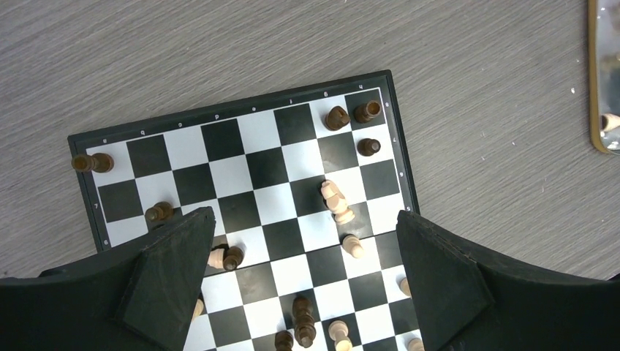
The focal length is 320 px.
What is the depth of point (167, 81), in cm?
28.0
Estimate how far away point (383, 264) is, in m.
0.285
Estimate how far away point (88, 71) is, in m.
0.275
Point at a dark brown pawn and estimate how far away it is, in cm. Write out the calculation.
Position in the image: (97, 162)
Edges: (72, 162), (112, 162)
Span in pixels = 112 - 72 = 40 px
Actual span ≈ 2.9 cm
Distance from the camera = focal length · actual span / span in pixels = 320 · 2.9 / 40 = 23.2 cm
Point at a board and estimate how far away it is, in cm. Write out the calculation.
Position in the image: (242, 156)
Edges: (229, 102), (275, 332)
Span in pixels = √((275 - 229)² + (332 - 102)²) = 235 px
Actual span ≈ 20.5 cm
Distance from the camera = focal length · actual span / span in pixels = 320 · 20.5 / 235 = 27.9 cm
